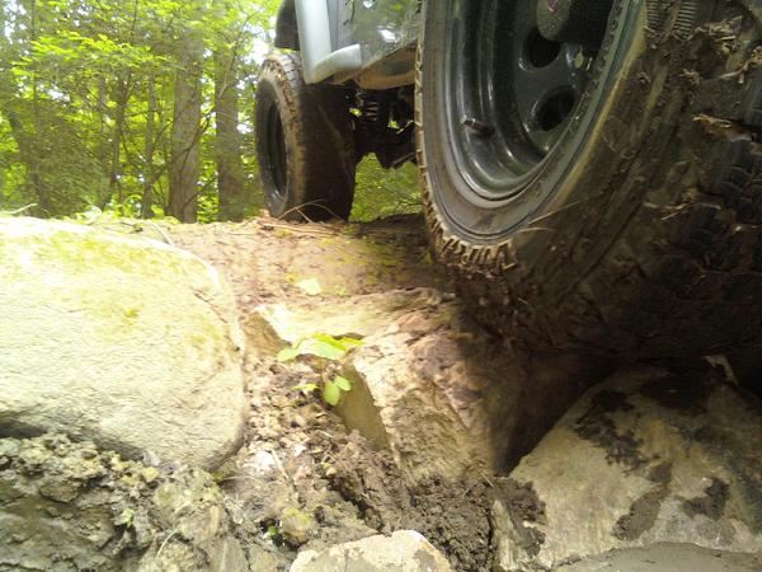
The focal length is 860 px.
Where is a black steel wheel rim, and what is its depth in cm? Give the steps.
Position in the image: (277, 154)
Endpoints: (273, 104), (281, 201)
Size in pixels = √((281 - 273)² + (201 - 104)²) = 97 px
Real size ≈ 43.0 cm
Depth = focal length · real size / size in pixels = 860 · 43.0 / 97 = 381.2 cm
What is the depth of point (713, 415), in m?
1.80
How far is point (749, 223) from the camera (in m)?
1.53
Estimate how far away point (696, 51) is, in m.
1.50
